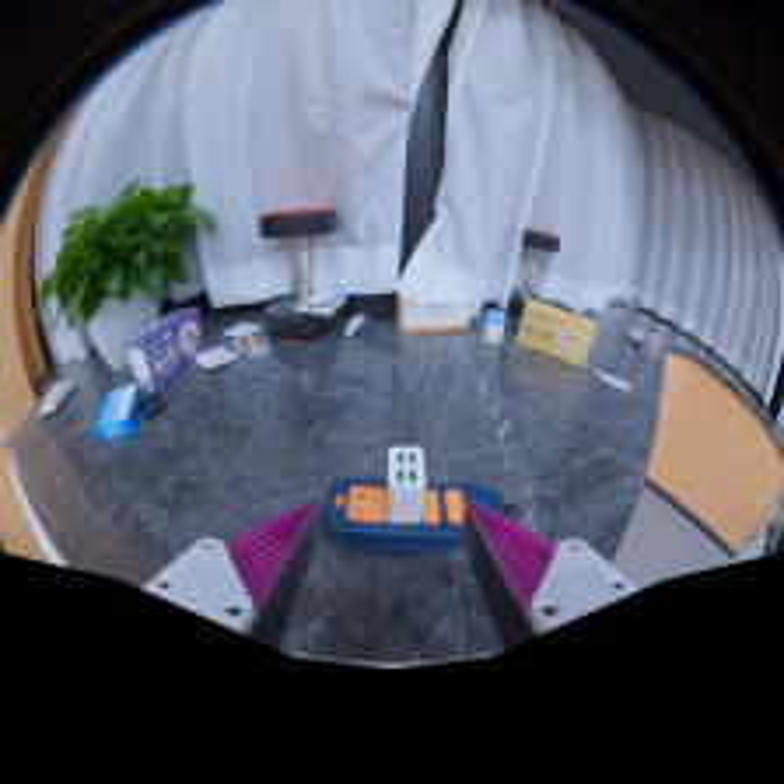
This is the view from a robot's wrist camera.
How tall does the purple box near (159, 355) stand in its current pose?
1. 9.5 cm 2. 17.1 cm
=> 1
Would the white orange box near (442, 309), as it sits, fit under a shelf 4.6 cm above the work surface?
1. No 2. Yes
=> 1
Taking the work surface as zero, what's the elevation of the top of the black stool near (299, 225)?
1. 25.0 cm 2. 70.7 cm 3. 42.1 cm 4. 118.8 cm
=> 1
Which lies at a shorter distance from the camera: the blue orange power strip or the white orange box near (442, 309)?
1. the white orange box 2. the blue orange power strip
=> 2
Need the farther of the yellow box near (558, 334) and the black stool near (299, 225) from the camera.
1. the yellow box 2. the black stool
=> 1
